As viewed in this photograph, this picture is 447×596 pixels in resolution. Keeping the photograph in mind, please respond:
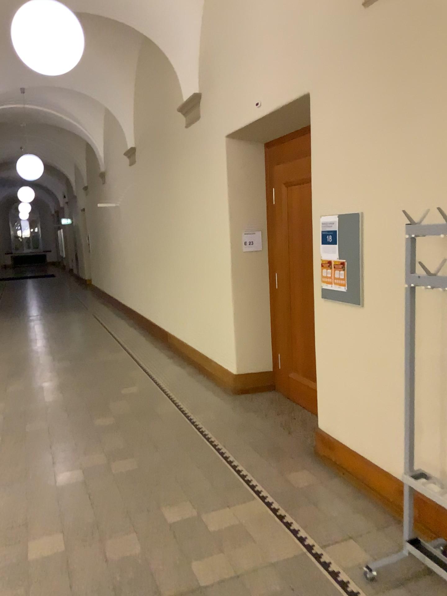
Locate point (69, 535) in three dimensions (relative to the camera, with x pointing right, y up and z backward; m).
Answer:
(-0.90, -1.43, -2.90)

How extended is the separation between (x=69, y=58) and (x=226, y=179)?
1.88 meters

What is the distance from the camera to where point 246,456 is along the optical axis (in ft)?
12.5

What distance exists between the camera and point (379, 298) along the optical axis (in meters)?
2.99

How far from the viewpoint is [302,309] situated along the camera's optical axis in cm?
464

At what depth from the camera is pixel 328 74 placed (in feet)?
10.6

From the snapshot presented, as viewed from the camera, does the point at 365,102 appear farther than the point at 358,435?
No

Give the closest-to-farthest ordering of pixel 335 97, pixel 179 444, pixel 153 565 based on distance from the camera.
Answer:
pixel 153 565
pixel 335 97
pixel 179 444

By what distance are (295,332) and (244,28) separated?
2839 mm

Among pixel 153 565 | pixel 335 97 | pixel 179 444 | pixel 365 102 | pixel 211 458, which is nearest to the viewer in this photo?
pixel 153 565

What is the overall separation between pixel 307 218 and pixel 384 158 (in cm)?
161

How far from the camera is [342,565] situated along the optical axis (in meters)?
2.54

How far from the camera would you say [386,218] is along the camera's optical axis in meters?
2.87

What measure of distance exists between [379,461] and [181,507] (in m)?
1.29

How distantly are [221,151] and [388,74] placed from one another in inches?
94.9

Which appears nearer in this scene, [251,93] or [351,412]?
[351,412]

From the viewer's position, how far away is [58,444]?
4.17 meters

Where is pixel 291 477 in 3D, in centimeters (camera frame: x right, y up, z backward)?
(48, -131, -347)

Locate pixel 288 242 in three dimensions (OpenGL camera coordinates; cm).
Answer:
(64, 48, -477)

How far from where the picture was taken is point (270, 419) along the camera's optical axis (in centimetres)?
457

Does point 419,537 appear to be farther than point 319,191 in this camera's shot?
No

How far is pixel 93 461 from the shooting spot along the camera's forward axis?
385 centimetres

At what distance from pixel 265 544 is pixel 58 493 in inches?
58.9
